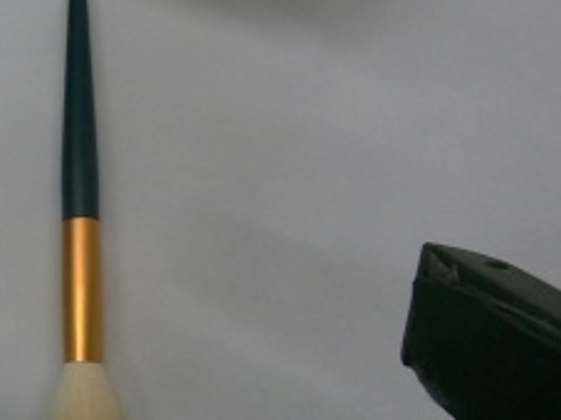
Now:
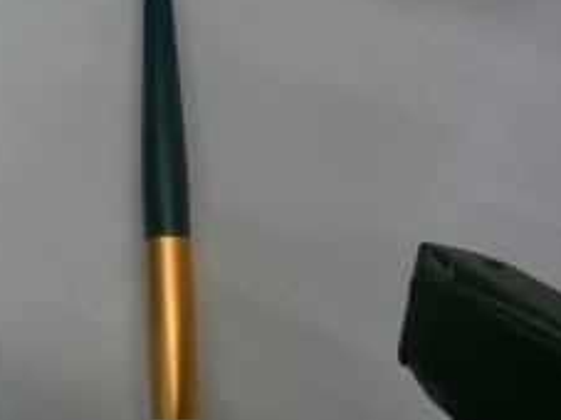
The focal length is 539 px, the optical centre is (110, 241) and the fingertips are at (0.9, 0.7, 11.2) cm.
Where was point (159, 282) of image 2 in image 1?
[71, 253]
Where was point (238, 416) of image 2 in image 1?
[137, 362]
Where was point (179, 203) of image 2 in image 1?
[89, 192]
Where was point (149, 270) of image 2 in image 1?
[64, 245]
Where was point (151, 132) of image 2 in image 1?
[69, 137]
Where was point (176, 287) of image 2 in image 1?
[85, 257]
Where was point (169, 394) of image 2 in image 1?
[77, 341]
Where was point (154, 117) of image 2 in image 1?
[71, 126]
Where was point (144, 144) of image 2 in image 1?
[63, 147]
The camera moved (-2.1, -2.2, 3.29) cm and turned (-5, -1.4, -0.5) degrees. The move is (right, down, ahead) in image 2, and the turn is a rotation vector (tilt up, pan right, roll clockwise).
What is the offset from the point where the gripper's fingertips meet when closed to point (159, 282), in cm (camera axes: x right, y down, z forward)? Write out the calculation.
In image 1: (71, 253)
Lens distortion: small
With the camera's turn undone = (71, 253) rotated by (5, 1.4, 0.5) degrees = (84, 206)
Parallax in y = 206 - 282 = -76 px
Pixels from centre = 206 - 241 = -35 px
Depth = (focal length * move down - pixels from centre * move ahead) / parallax = (539 * (-2.2) - (-35) * 3.29) / (-76) = (-1185.8 - (-115.15)) / (-76) = -1070.65 / (-76) = 14.1 cm
Right of the camera = (x - centre x) * depth / focal length = (159 - 110) * 14.1 / 539 = 1.3 cm
Down from the camera = (y - centre y) * depth / focal length = (282 - 241) * 14.1 / 539 = 1.1 cm
Offset = (right, down, depth) - fingertips = (1.3, 1.1, 14.1) - (0.9, 0.7, 11.2) = (0.4, 0.4, 2.9) cm
Is that point where the fingertips would close? no
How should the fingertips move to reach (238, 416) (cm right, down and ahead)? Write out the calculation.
In image 1: (137, 362)
Lens distortion: small
With the camera's turn undone = (137, 362) rotated by (5, 1.4, 0.5) degrees = (149, 314)
Parallax in y = 314 - 416 = -102 px
Pixels from centre = 314 - 241 = 73 px
Depth = (focal length * move down - pixels from centre * move ahead) / parallax = (539 * (-2.2) - 73 * 3.29) / (-102) = (-1185.8 - 240.17) / (-102) = -1425.97 / (-102) = 14.0 cm
Right of the camera = (x - centre x) * depth / focal length = (238 - 110) * 14.0 / 539 = 3.3 cm
Down from the camera = (y - centre y) * depth / focal length = (416 - 241) * 14.0 / 539 = 4.5 cm
Offset = (right, down, depth) - fingertips = (3.3, 4.5, 14.0) - (0.9, 0.7, 11.2) = (2.4, 3.8, 2.8) cm
Is that point where the fingertips would close? no
